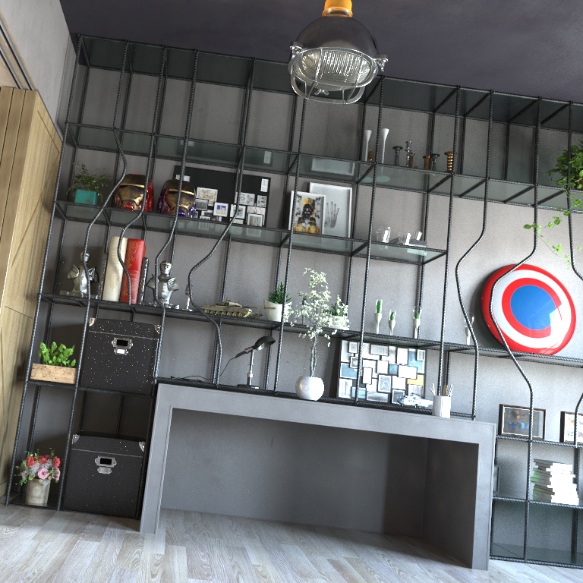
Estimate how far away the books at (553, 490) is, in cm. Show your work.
Endpoints: (533, 489), (576, 489)
True span: about 30.0 cm
Apparent span = 576 - 533 = 43 px
Focal length: about 670 px
Depth = focal length * true span / apparent span = 670 * 30.0 / 43 = 467.4 cm
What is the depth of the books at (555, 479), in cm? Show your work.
Endpoints: (531, 476), (573, 480)
True span: about 29.4 cm
Apparent span = sqrt((573 - 531)^2 + (480 - 476)^2) = 42 px
Depth = focal length * true span / apparent span = 670 * 29.4 / 42 = 469.0 cm
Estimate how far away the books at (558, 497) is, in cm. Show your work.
Endpoints: (532, 495), (578, 499)
True span: about 32.5 cm
Apparent span = sqrt((578 - 532)^2 + (499 - 495)^2) = 46 px
Depth = focal length * true span / apparent span = 670 * 32.5 / 46 = 473.4 cm
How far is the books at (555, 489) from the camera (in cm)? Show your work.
Endpoints: (534, 488), (576, 488)
True span: about 29.6 cm
Apparent span = 576 - 534 = 42 px
Depth = focal length * true span / apparent span = 670 * 29.6 / 42 = 472.2 cm
